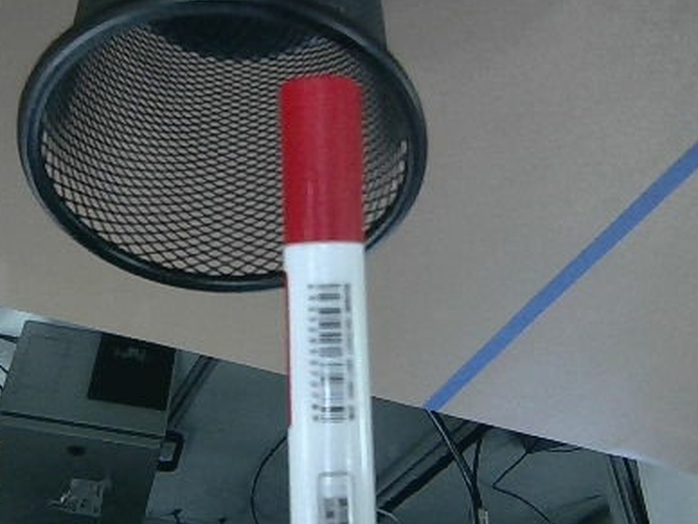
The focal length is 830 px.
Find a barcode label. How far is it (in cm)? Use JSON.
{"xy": [330, 299], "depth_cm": 14.3}
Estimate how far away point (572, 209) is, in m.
0.347
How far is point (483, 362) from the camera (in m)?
0.425
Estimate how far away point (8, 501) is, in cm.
168.0
